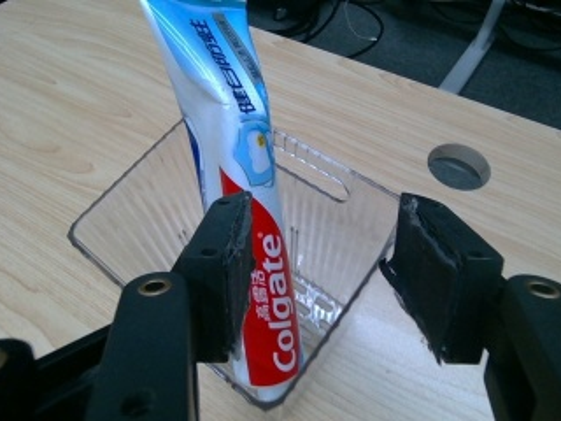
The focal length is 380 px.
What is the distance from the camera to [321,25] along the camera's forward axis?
1.56 meters

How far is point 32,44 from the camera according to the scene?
0.41m

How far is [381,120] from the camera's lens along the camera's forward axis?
0.34 m

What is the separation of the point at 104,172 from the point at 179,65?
0.20 m

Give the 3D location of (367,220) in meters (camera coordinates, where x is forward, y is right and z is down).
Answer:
(0.172, 0.040, 0.004)

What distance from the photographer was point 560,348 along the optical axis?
54mm

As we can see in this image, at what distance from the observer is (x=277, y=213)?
163mm

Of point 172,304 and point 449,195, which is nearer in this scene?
point 172,304

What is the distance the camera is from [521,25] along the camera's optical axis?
153.9 cm

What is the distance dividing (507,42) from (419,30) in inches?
13.61

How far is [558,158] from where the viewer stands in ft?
1.00

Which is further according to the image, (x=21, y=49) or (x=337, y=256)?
(x=21, y=49)

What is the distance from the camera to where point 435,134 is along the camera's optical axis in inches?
12.76

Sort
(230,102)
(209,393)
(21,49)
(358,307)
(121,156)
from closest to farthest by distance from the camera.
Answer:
(230,102) < (209,393) < (358,307) < (121,156) < (21,49)

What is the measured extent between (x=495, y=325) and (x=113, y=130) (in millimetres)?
339

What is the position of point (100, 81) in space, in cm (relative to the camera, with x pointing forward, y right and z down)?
(37.6, -17.5, -12.6)
